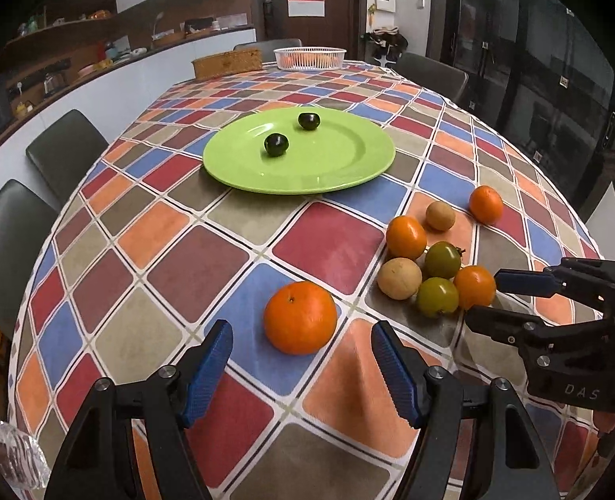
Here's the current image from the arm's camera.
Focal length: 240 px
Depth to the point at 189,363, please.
7.9 cm.

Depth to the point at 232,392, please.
11.8 cm.

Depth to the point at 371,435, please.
10.2 cm.

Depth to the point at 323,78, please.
56.4 cm.

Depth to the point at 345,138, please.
28.8 cm.

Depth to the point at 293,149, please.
27.1 cm.

